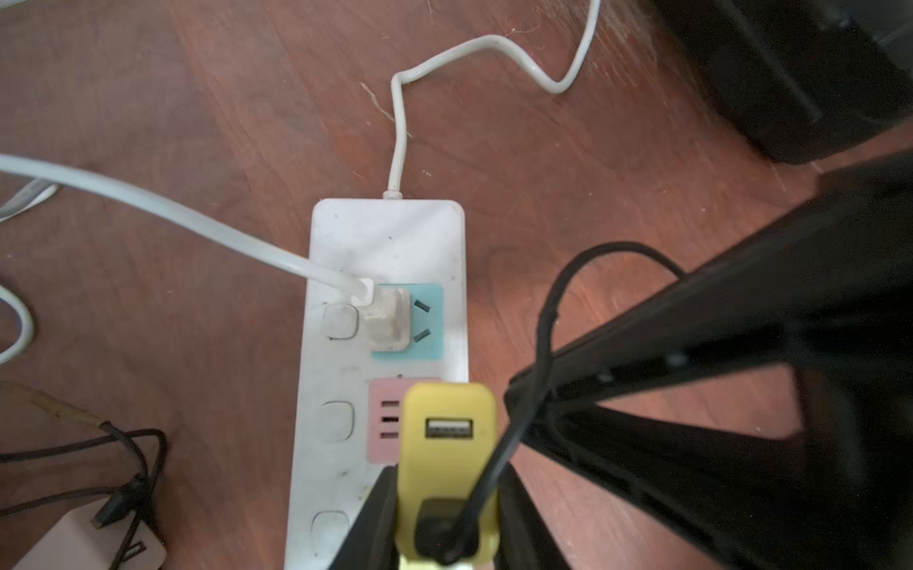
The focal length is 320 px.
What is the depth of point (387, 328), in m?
0.134
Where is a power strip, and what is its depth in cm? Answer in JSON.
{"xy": [397, 242], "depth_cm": 15.7}
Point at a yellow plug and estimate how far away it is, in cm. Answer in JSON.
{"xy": [448, 422], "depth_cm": 8.4}
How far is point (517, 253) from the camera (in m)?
0.194
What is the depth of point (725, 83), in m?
0.212
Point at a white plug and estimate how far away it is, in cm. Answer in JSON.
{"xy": [385, 309], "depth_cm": 13.2}
